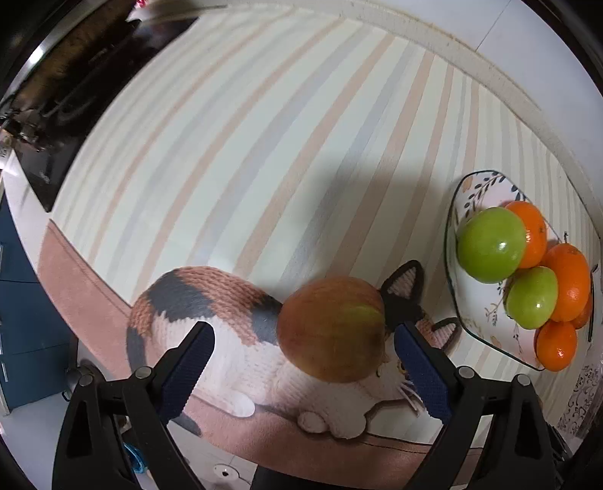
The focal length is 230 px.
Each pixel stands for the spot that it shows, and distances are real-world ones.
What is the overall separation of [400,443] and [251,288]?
20.7 cm

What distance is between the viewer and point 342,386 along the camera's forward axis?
15.9 cm

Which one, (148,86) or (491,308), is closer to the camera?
(491,308)

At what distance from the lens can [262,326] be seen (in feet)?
0.548

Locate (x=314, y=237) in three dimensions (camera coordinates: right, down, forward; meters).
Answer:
(0.010, -0.006, 0.178)

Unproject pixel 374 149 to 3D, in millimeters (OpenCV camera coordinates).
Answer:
(65, -87, 191)

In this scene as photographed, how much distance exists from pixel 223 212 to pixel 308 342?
0.122 m

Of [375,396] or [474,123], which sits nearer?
[375,396]

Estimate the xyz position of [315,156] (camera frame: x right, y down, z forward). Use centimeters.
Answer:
(1.2, -7.5, 18.9)

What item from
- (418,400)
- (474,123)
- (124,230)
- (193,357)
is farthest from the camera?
(474,123)

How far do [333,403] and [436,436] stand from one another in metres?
0.131

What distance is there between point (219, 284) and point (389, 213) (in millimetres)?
147

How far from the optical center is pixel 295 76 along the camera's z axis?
0.204 m

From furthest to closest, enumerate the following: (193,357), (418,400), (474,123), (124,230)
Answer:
(474,123) > (124,230) > (418,400) > (193,357)

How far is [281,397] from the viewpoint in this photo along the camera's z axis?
0.157m

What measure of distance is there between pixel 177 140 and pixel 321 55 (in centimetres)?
19.1

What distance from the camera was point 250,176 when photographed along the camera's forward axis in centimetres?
18.5

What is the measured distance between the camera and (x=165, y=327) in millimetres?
165

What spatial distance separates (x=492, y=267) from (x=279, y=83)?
255 millimetres

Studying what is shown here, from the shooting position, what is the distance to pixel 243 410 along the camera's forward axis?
0.505 ft

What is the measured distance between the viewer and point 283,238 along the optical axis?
0.178 metres

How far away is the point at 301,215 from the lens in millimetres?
181

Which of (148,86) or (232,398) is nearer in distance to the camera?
(232,398)
